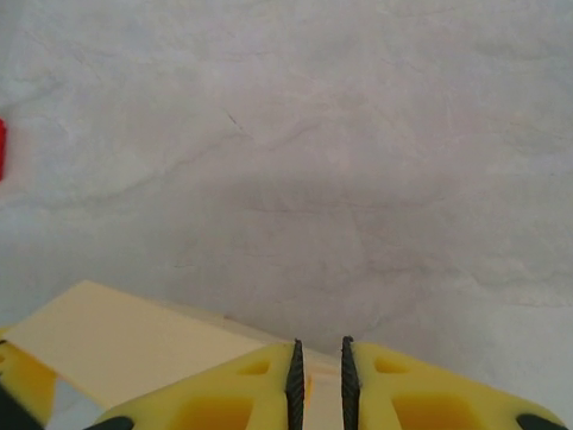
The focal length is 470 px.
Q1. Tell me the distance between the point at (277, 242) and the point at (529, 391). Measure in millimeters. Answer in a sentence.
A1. The point at (529, 391) lies at a distance from the point at (277, 242) of about 168 millimeters.

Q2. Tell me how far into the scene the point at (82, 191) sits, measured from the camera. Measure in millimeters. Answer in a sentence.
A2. The z-distance from the camera to the point at (82, 191) is 387 millimeters.

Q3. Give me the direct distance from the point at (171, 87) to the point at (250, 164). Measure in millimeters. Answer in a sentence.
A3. A string stretched from the point at (171, 87) to the point at (250, 164) would measure 109 millimeters.

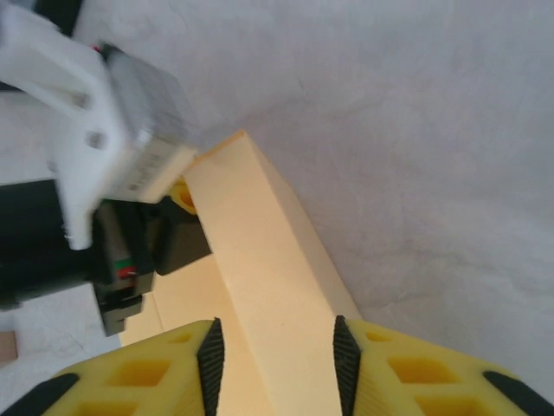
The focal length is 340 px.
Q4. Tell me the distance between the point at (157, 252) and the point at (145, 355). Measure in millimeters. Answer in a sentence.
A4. The point at (145, 355) lies at a distance from the point at (157, 252) of about 127 millimeters.

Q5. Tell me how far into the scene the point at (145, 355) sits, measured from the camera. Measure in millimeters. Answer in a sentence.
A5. The z-distance from the camera to the point at (145, 355) is 69 millimeters.

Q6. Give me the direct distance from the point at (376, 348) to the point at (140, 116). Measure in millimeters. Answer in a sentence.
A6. A string stretched from the point at (376, 348) to the point at (140, 116) would measure 96 millimeters.

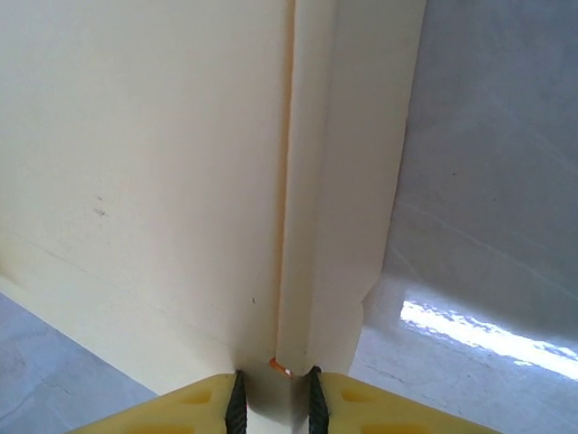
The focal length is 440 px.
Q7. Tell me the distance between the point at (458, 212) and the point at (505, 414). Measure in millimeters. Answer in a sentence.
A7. The point at (505, 414) lies at a distance from the point at (458, 212) of about 52 millimeters.

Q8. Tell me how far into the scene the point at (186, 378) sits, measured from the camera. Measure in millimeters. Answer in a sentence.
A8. The z-distance from the camera to the point at (186, 378) is 108 millimeters.

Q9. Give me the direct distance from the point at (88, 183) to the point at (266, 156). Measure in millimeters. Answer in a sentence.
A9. A string stretched from the point at (88, 183) to the point at (266, 156) would measure 52 millimeters.

